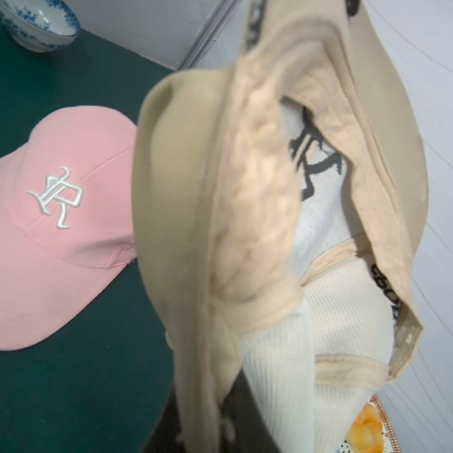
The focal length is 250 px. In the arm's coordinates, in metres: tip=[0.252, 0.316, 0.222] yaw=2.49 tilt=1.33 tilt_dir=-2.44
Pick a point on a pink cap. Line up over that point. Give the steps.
Pink cap: pixel (6, 250)
Where the gripper would land: (37, 431)
Gap right in the image ≈ -0.086 m
Gap up in the image ≈ 0.114 m
Image right, in the arm's axes = (cos(yaw), sin(yaw)) = (cos(2.49), sin(2.49)) = (-0.795, 0.606)
Image up, in the arm's axes = (-sin(yaw), cos(yaw)) = (-0.606, -0.795)
Move = gap right × image right + gap up × image up = -0.086 × (-0.795, 0.606) + 0.114 × (-0.606, -0.795) = (-0.001, -0.143) m
New position = tip + move = (0.252, 0.316) + (-0.001, -0.143) = (0.251, 0.173) m
Distance to move = √((-0.001)² + (-0.143)²) = 0.143 m
Lined up already (within 0.02 m)? 0.143 ≥ 0.02, so no
